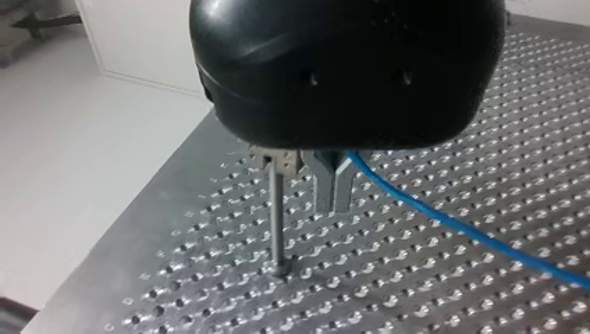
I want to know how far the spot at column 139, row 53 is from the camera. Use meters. That's 1.537 meters.
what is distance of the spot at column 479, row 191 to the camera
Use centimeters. Maybe 36.6 centimeters.
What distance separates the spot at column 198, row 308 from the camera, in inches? Estimated at 11.0 inches.
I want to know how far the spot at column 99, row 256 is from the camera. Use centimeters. Close to 30.5 centimeters.
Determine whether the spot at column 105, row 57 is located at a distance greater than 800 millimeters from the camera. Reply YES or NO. YES
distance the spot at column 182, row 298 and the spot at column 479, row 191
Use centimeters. Around 25.6 centimeters.
